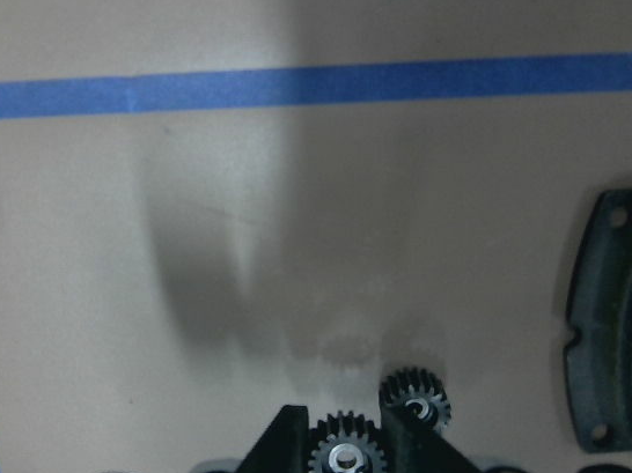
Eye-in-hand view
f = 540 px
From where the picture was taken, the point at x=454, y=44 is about 0.14 m away.
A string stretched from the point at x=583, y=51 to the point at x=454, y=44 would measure 0.03 m.
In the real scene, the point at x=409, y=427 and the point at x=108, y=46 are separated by 0.13 m, point to point.
